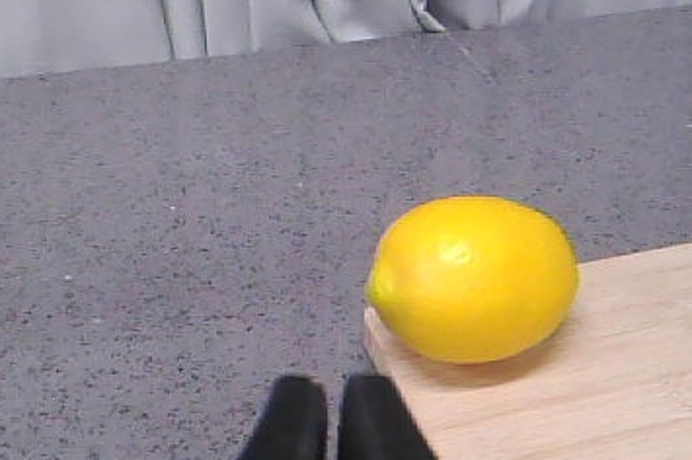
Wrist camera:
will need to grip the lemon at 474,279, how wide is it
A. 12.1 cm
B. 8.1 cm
B
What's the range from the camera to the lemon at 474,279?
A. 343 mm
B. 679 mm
A
